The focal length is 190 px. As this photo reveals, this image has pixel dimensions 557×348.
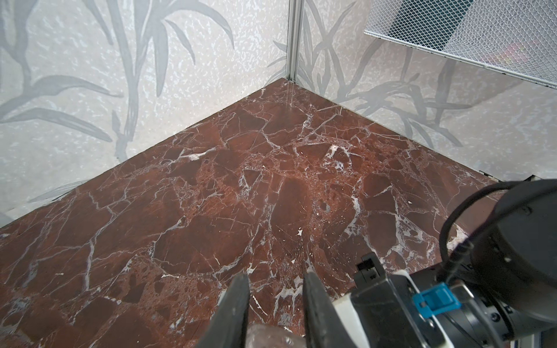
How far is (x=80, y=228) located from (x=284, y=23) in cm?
73.3

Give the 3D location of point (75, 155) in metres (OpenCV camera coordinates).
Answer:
(-0.409, -0.034, 0.395)

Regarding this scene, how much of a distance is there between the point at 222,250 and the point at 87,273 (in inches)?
8.17

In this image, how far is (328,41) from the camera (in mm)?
625

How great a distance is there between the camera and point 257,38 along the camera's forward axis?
1.946ft

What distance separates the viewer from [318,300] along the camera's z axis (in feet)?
0.23

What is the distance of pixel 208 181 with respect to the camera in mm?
424

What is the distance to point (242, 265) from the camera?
323 millimetres

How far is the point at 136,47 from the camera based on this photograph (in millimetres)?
389

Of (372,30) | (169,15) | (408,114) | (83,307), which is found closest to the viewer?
(83,307)

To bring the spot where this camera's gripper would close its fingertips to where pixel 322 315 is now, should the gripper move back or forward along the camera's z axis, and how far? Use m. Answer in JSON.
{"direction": "back", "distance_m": 0.033}

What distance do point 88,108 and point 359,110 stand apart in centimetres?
71.9

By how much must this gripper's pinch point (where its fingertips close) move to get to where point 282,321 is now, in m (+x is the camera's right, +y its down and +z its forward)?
(0.006, 0.148, 0.182)

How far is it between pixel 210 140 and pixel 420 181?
20.15 inches

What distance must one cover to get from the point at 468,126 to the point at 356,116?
271 millimetres

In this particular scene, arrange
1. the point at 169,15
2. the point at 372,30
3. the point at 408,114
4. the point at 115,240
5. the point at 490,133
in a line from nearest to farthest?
the point at 115,240 → the point at 169,15 → the point at 372,30 → the point at 490,133 → the point at 408,114

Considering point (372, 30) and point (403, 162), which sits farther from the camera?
point (403, 162)

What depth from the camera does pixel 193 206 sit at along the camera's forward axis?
38.5cm

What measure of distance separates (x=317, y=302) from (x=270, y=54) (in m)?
0.73

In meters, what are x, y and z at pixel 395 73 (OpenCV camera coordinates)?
(0.330, -0.262, 0.546)

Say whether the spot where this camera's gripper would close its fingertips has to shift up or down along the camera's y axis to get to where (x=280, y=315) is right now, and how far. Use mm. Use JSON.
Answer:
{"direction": "down", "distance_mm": 142}

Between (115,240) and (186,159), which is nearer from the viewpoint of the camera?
(115,240)

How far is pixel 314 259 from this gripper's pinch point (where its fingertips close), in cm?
26.1

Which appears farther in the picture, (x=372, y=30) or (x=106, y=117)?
(x=372, y=30)

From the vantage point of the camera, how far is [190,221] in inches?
14.44

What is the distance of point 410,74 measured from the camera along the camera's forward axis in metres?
0.53

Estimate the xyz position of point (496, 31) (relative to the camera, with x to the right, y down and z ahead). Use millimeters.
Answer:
(377, -229, 336)
